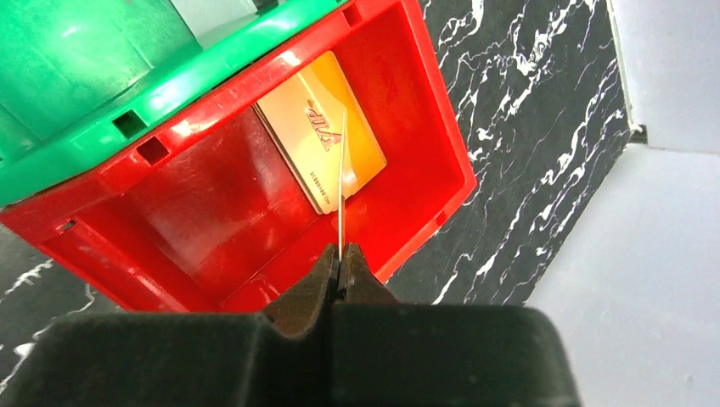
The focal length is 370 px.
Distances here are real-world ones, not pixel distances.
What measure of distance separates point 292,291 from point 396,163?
167 millimetres

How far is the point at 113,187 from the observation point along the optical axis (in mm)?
112

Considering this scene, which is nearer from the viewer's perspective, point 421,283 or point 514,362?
point 514,362

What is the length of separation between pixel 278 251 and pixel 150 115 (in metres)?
0.136

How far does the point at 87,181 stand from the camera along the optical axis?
0.111 meters

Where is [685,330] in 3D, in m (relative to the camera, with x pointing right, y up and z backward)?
(0.335, -0.127, -0.375)

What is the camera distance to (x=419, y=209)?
0.209 meters

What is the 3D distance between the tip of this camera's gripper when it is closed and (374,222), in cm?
7.2

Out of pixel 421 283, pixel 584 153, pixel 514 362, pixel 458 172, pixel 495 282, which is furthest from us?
pixel 584 153

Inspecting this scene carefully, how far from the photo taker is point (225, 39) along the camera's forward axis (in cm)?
12.1

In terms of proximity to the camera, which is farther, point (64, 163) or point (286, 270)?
point (286, 270)

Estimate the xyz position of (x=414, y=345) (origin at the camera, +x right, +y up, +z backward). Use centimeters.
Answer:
(0.5, -1.2, -3.1)

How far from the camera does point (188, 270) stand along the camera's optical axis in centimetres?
20.4

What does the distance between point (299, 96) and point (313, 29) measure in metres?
0.074

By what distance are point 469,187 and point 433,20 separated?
13.4 cm

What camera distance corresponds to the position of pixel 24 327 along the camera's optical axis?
6.73 inches

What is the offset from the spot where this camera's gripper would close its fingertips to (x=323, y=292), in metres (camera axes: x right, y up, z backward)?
(-0.001, -0.003, 0.059)

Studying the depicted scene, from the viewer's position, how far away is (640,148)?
0.531m

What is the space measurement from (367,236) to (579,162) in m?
0.349

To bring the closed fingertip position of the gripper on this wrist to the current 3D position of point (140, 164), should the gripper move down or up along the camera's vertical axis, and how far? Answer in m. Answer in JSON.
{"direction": "up", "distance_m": 0.031}

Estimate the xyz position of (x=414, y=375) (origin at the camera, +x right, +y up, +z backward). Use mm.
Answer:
(4, -14, -30)

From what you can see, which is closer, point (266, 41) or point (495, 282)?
point (266, 41)

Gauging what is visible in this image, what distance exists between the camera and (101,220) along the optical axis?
0.490ft

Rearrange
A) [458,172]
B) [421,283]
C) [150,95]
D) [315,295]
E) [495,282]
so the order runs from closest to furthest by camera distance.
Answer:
[315,295] < [150,95] < [458,172] < [421,283] < [495,282]

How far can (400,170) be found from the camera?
0.799 ft

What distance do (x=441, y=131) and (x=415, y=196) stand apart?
0.044 m

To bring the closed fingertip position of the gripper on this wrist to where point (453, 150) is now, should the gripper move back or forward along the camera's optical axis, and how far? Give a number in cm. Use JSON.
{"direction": "forward", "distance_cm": 4.5}
